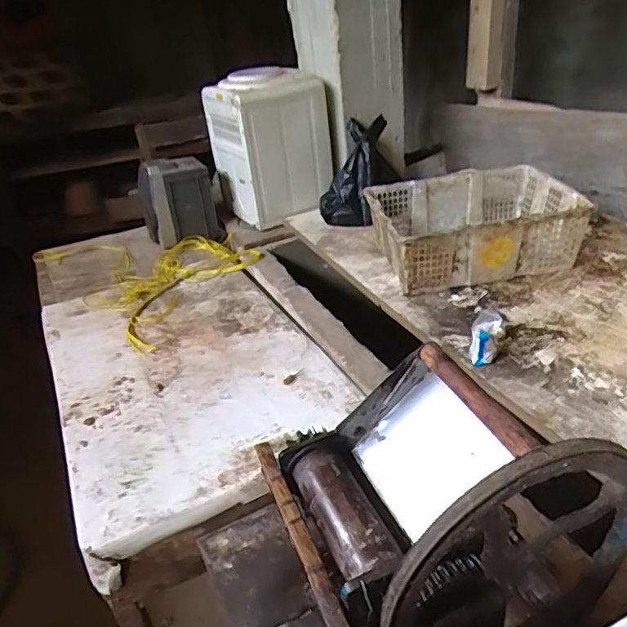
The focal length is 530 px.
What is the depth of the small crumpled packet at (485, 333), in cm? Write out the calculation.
Edges: (491, 307), (485, 365)
Real span ~ 11.4 cm
Apparent span = sqrt((491 - 485)**2 + (365 - 307)**2) = 58 px
Distance from the camera = focal length * real span / apparent span = 530 * 11.4 / 58 = 104.2 cm
